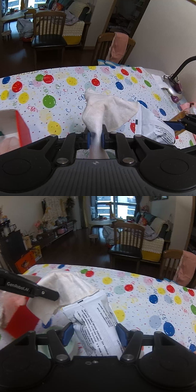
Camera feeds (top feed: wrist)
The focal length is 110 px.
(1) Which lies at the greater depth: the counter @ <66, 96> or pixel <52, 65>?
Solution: Pixel <52, 65>
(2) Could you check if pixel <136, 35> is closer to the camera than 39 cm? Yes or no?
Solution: No
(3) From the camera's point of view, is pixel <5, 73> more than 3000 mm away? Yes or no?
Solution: No
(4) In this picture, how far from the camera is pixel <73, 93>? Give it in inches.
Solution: 15.0 in
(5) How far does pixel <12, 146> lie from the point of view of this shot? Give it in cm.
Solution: 15.0 cm
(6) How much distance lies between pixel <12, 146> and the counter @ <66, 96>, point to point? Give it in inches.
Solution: 9.5 in
